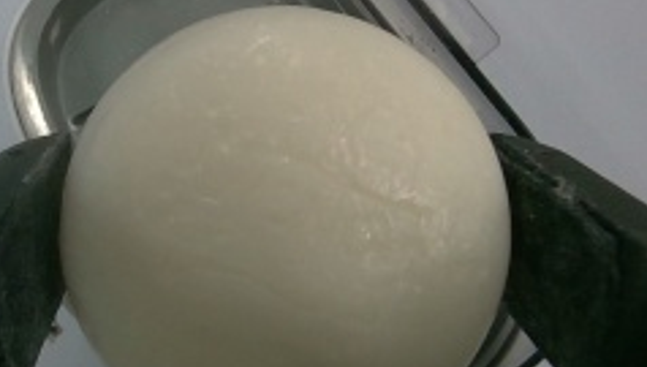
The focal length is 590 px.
Prompt: Give a pixel on the smooth cream-white ball, and its distance along the optical axis in millimeters.
Response: (284, 224), 74 mm

Prompt: distance camera the spot at (99, 319)
Response: 77 mm

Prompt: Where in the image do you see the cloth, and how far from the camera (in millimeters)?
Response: I can't see the cloth here.

Prompt: If you measured straight from the spot at (262, 349) to the spot at (118, 207) with a ruler, what would you get?
Response: 26 mm

